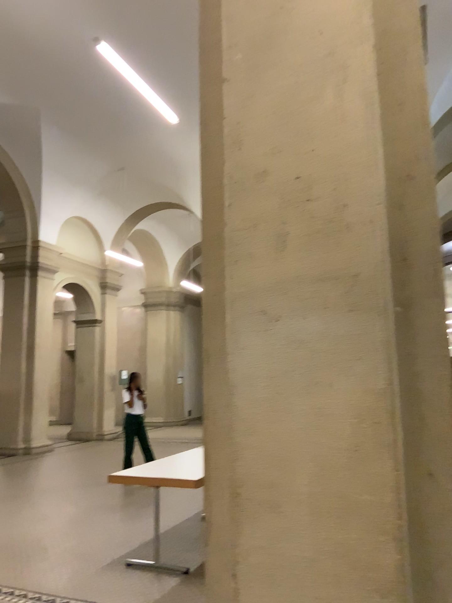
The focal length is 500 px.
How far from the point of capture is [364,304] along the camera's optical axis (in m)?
1.62

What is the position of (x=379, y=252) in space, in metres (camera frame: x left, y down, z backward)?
(-0.49, -0.16, -1.64)

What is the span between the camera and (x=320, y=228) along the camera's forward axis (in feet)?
5.62

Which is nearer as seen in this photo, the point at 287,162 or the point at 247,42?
the point at 287,162

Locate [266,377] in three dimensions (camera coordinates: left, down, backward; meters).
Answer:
(-0.13, 0.26, -1.71)

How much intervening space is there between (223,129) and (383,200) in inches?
25.9

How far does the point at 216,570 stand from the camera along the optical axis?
173 cm

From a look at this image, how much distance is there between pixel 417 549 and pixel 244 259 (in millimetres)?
1117

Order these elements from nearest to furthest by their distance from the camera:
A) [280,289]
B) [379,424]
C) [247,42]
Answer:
[379,424] < [280,289] < [247,42]

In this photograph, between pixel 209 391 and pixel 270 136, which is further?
pixel 209 391

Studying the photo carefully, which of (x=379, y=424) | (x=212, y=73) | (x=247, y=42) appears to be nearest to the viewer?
(x=379, y=424)

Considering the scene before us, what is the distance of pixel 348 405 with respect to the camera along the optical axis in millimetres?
1601

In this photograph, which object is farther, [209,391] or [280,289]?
[209,391]

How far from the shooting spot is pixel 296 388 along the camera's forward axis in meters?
1.67

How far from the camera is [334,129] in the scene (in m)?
1.75

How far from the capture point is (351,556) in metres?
1.53

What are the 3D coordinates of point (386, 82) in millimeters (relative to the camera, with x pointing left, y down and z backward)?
(-595, -812, -1880)

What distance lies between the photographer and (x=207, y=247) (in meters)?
2.06

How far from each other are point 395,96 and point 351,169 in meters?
0.40

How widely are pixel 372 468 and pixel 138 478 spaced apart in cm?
284

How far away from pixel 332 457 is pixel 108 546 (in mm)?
3542

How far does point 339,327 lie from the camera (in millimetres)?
1644

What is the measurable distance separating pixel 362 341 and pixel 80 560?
363 cm
